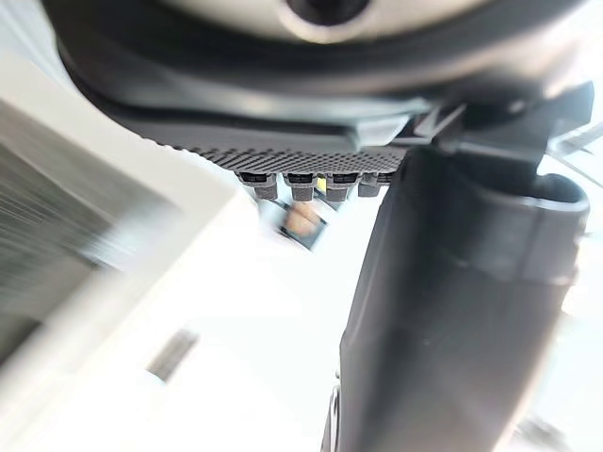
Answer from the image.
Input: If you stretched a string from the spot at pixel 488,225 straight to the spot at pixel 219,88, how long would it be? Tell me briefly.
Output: Straight-line distance, the spot at pixel 488,225 to the spot at pixel 219,88: 1.9 inches.
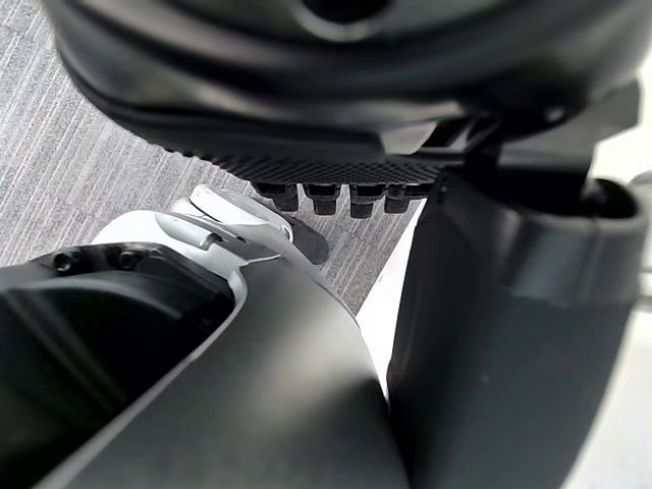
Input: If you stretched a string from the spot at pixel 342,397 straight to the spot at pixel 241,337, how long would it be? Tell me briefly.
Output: Straight-line distance, the spot at pixel 342,397 to the spot at pixel 241,337: 1.1 inches.
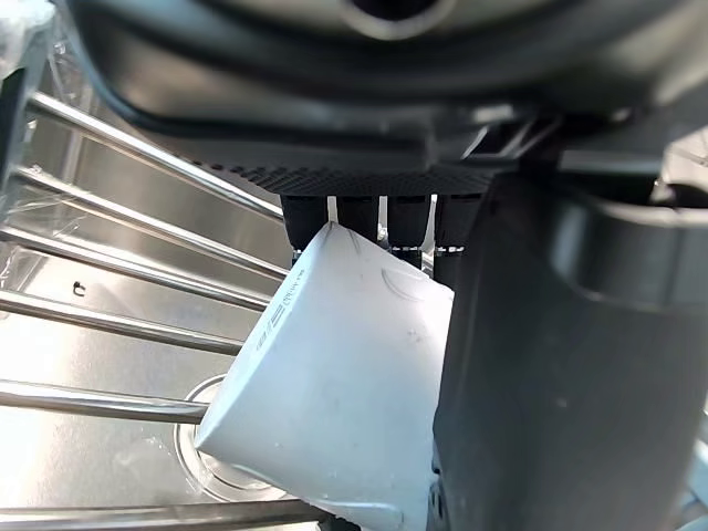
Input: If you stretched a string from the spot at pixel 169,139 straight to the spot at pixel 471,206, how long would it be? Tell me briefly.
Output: Straight-line distance, the spot at pixel 169,139 to the spot at pixel 471,206: 3.0 inches.
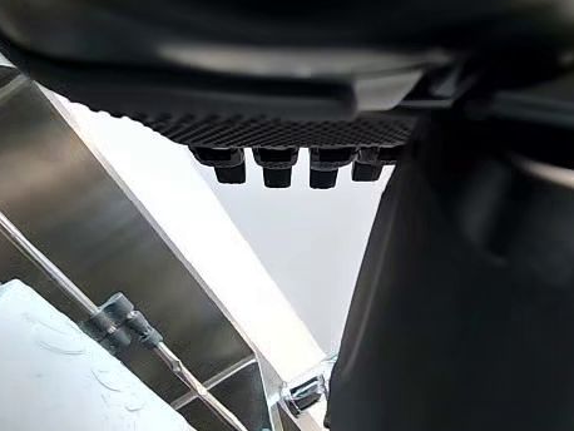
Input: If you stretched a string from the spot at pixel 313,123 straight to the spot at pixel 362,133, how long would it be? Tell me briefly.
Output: Straight-line distance, the spot at pixel 313,123 to the spot at pixel 362,133: 0.6 inches.
